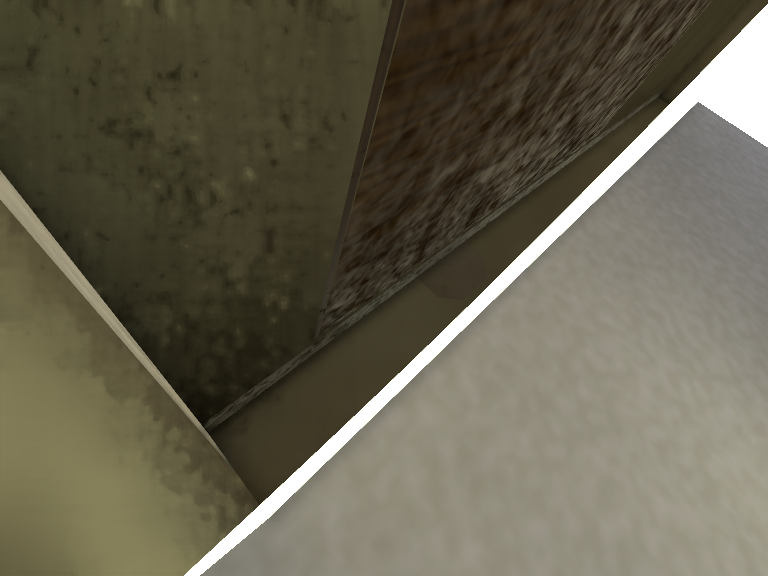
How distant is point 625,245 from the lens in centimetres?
140.5

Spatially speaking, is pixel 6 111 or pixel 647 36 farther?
pixel 647 36

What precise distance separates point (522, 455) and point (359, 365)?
1.456 feet

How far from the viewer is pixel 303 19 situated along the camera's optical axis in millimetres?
222

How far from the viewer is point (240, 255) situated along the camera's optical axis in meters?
0.35

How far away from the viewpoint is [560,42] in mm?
535

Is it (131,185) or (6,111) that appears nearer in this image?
(6,111)

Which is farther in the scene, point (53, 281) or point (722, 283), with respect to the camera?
point (722, 283)

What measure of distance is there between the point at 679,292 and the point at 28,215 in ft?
5.66

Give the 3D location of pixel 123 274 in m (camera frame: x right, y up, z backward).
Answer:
(-0.194, 0.010, -0.268)

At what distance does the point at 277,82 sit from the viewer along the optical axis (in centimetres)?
24.2

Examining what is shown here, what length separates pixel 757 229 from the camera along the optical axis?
175.3cm

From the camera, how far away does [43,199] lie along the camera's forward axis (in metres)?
0.19

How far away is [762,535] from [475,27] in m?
1.36

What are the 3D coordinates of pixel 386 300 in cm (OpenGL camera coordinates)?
(0.7, -3.4, -98.6)

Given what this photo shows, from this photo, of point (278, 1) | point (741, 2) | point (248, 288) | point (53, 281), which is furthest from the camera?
point (741, 2)

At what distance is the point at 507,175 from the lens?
0.93m

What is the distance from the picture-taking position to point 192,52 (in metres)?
0.19

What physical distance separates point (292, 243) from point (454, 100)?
26.0 centimetres

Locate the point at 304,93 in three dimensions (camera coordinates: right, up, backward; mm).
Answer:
(-59, 143, -265)

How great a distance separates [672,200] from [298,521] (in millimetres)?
2011

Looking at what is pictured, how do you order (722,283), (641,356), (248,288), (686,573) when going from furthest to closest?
(722,283), (641,356), (686,573), (248,288)

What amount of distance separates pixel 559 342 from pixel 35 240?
115.9cm
